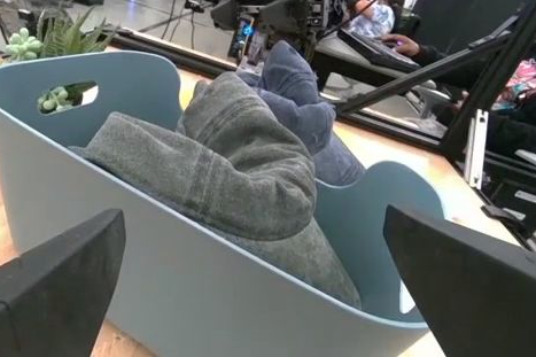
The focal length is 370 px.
### Horizontally speaking, is the blue bin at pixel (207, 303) right of the tool tip?
Nope.

### From the fingertips, how far forward (along the gripper axis) is the blue bin?
It's 1.7 inches.

